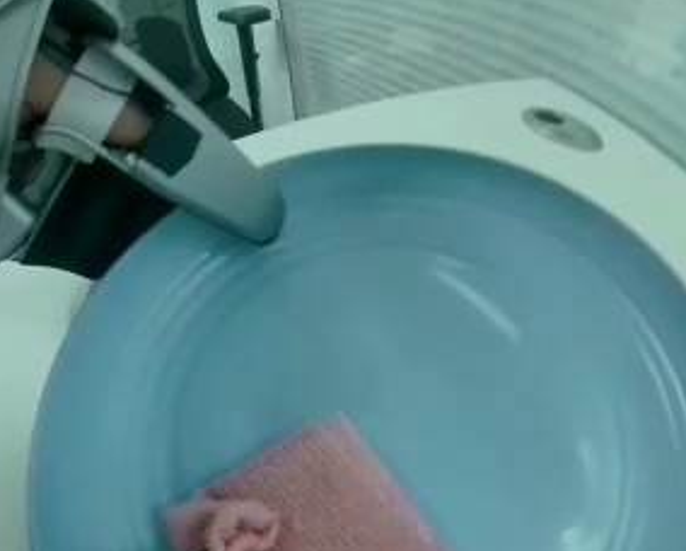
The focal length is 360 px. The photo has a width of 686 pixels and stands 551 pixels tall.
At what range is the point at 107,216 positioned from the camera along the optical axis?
0.14 meters

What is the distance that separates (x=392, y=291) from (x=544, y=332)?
6.8cm

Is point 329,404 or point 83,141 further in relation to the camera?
point 329,404

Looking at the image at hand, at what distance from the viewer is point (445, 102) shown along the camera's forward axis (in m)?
0.31

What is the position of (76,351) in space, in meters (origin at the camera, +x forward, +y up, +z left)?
(0.107, -0.024, 0.096)

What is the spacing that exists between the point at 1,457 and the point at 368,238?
0.682ft

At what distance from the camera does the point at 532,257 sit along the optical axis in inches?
6.78

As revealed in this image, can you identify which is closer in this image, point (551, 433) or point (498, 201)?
point (551, 433)

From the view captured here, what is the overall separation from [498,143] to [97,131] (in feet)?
0.84

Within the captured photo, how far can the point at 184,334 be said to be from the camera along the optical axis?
0.14m

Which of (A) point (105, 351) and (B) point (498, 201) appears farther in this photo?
(B) point (498, 201)

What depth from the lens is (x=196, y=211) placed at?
140 millimetres

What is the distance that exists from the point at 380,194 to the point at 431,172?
2.7 cm

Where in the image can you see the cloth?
(332, 501)

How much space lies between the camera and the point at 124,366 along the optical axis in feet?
0.39

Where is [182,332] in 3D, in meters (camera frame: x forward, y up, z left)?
(0.138, -0.022, 0.065)

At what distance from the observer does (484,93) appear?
13.13 inches

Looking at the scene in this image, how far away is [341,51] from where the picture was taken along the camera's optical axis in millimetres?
767

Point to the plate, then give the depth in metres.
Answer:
(513, 334), 0.159 metres
